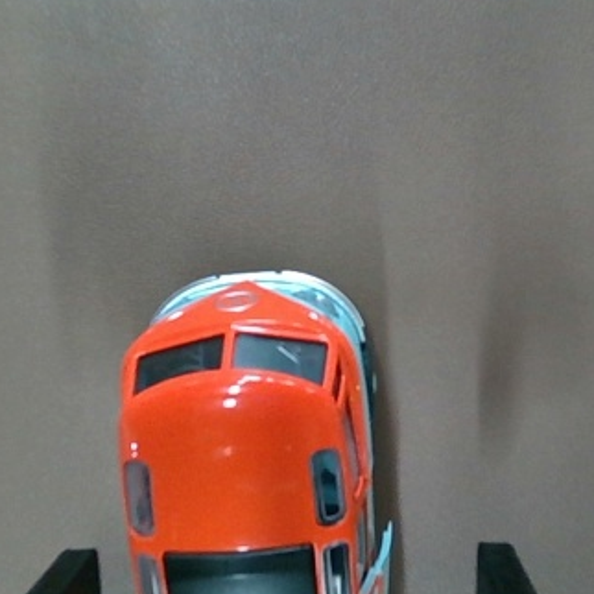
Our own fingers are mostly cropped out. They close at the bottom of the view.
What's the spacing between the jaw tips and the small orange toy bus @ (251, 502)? 4.8 cm
